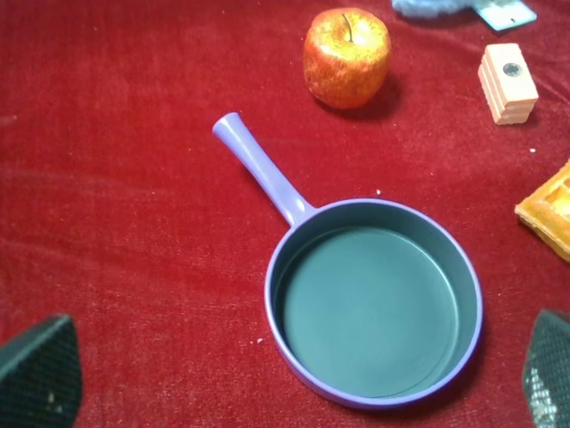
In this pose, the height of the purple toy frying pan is 55 mm.
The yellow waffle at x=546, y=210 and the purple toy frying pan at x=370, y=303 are 149 mm apart.
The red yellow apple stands 67 mm high.
